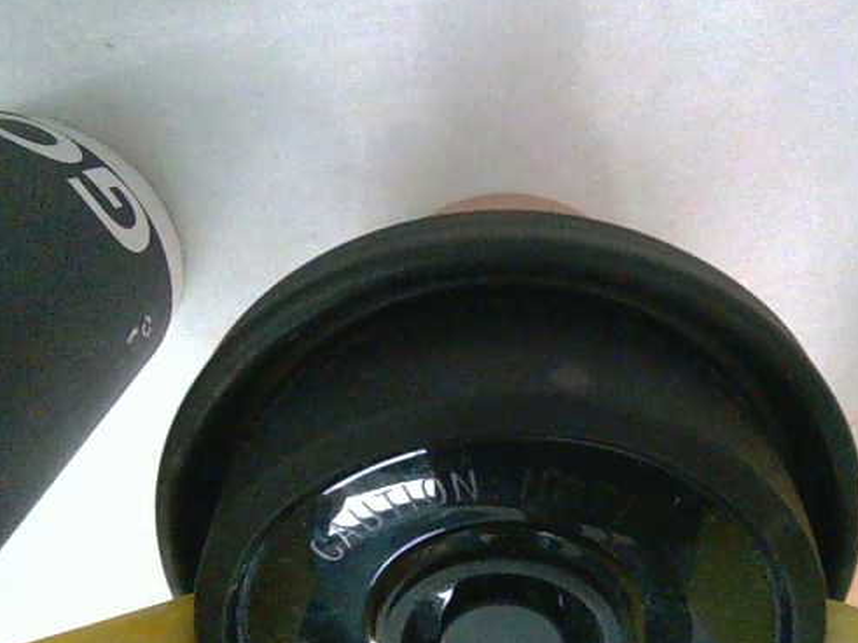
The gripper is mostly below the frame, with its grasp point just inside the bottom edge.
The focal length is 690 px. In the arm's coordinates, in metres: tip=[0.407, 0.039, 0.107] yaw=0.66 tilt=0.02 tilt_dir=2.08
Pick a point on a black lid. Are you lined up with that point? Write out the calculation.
Black lid: pixel (519, 540)
Going straight down, the gripper lands at: (508, 628)
Offset right in the image: about 0.001 m
Offset up in the image: about 0.027 m
Image right, in the arm's axes = (cos(yaw), sin(yaw)) = (cos(0.66), sin(0.66)) = (0.790, 0.613)
Image up, in the arm's axes = (-sin(yaw), cos(yaw)) = (-0.613, 0.790)
Move = offset right * image right + offset up * image up = 0.001 * (0.790, 0.613) + 0.027 * (-0.613, 0.790) = (-0.016, 0.022) m
Target = tip + move = (0.407, 0.039) + (-0.016, 0.022) = (0.391, 0.061) m
Length of the move = sqrt((-0.016)^2 + 0.022^2) = 0.027 m
Lined up (within 0.02 m)? 0.027 >= 0.02, so no
